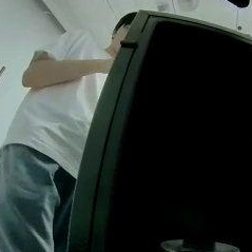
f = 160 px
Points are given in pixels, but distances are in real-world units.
point 82,208 / point 118,153 distance - 53 mm
point 215,27 / point 220,29 distance - 9 mm
point 95,180 / point 94,176 distance - 4 mm
camera depth of point 95,180 - 127 mm
